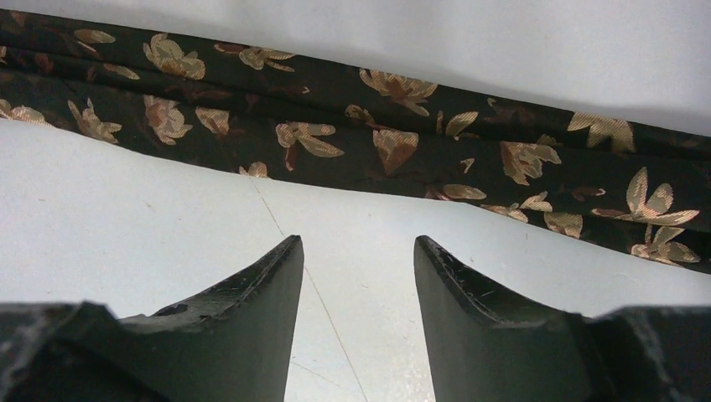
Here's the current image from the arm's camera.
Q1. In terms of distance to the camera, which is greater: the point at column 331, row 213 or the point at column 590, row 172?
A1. point at column 331, row 213

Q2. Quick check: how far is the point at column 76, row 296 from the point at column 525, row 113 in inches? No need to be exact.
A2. 12

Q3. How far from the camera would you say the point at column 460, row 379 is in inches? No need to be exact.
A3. 3

